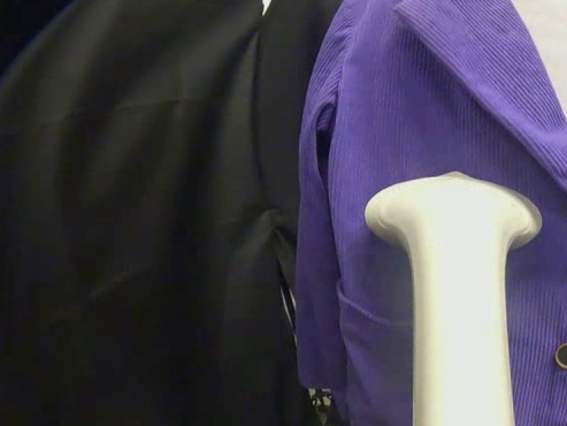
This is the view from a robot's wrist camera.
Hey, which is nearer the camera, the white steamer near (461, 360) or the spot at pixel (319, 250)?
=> white steamer near (461, 360)
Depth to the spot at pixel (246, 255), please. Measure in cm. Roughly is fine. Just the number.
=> 122
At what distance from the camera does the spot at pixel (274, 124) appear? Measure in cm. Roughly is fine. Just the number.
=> 124
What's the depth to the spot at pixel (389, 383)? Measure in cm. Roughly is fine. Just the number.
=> 28
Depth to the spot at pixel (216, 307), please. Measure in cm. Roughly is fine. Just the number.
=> 115
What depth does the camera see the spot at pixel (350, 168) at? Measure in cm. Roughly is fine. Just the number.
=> 31
